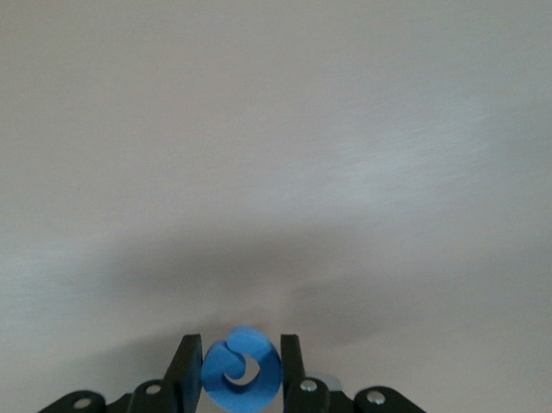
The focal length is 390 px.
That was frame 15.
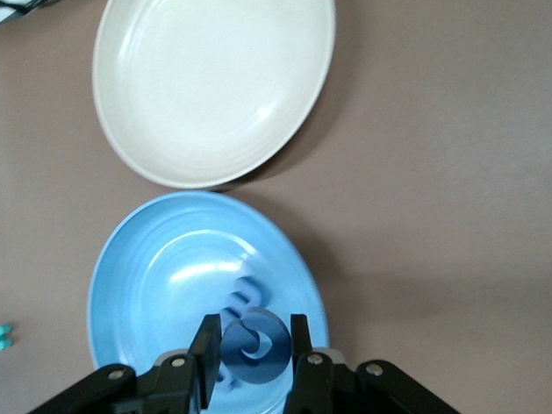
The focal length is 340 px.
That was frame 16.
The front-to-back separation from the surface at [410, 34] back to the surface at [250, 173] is 4 cm.
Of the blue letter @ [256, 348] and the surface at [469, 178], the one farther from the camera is the surface at [469, 178].
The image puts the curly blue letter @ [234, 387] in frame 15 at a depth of 15 cm.
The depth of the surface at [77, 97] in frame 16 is 32 cm.
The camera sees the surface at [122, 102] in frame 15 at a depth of 21 cm.
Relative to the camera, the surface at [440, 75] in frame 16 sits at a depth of 21 cm.
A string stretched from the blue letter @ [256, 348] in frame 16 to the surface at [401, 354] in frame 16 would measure 12 cm.
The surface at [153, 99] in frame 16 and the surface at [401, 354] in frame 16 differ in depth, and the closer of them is the surface at [401, 354] in frame 16.
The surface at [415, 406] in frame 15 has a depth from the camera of 10 cm.
